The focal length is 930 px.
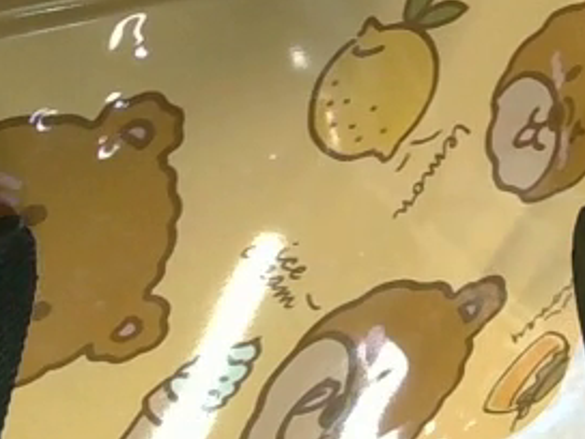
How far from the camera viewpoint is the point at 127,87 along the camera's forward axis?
14.2 centimetres

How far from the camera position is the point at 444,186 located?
0.201 metres

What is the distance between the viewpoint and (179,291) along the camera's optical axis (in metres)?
0.180

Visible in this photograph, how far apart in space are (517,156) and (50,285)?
0.346ft

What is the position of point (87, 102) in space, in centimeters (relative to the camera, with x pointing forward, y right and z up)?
(14.0, -3.1, 1.8)

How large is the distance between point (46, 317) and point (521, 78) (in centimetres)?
10.5

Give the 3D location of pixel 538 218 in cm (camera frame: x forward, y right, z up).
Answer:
(22.7, 6.0, 0.1)

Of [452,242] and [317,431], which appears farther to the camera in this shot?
[317,431]

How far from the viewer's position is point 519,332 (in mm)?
259

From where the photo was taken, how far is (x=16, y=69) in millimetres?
131

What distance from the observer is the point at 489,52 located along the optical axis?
0.181 metres

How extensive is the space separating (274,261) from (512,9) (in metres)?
0.068

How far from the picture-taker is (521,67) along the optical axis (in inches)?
7.40

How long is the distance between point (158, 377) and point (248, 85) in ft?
0.230

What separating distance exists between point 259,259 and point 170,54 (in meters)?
0.056

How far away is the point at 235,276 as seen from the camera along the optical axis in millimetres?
186

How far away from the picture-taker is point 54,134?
0.141 meters

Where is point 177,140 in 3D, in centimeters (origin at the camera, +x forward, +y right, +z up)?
(15.5, -1.9, 1.3)
